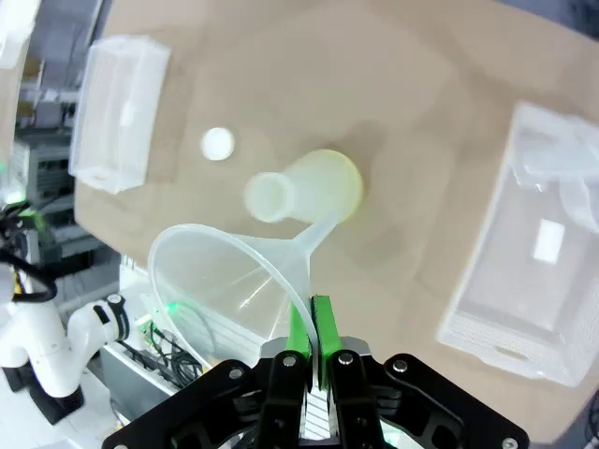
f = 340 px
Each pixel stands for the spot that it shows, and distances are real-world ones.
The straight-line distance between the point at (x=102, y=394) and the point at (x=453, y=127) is 3.063 m.
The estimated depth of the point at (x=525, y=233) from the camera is 0.366 m.
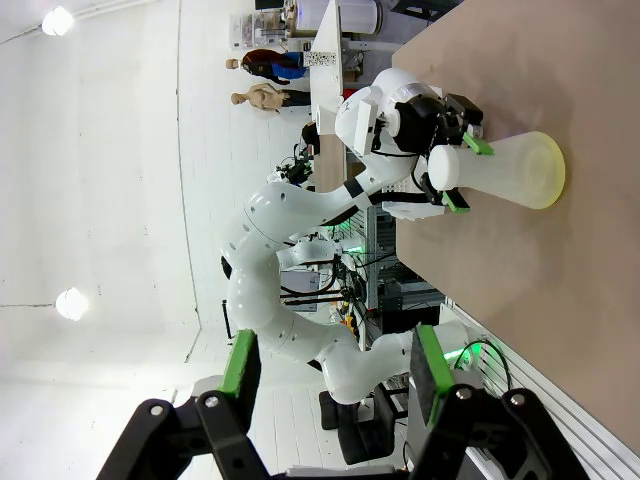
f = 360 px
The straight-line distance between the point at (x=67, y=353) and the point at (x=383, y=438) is 4.133 m.
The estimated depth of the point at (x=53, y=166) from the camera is 3.852 m.
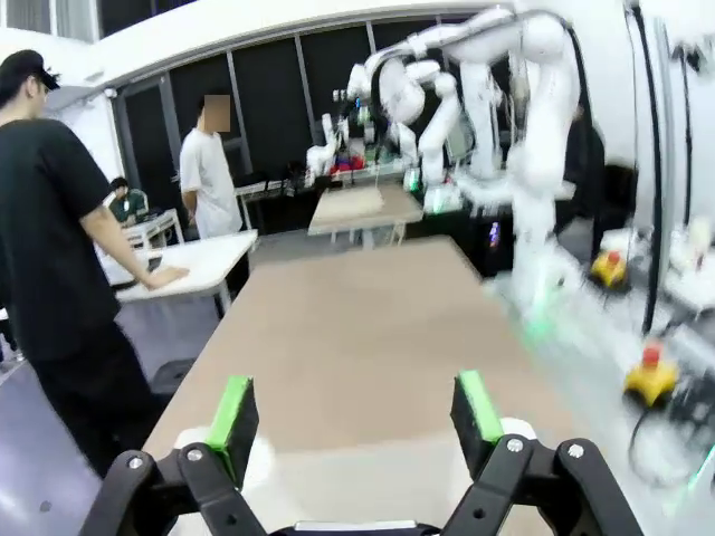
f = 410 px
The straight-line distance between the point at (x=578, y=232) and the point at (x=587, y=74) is 1.603 m.
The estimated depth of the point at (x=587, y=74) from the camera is 3.087 m.
